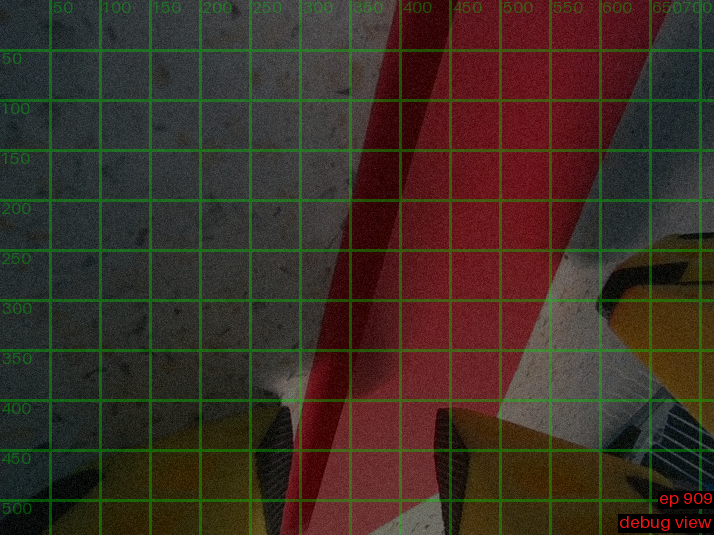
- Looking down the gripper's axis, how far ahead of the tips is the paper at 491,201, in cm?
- 3.7 centimeters
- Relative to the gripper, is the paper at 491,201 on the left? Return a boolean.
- false
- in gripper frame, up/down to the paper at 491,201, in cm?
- 3.8 centimeters up
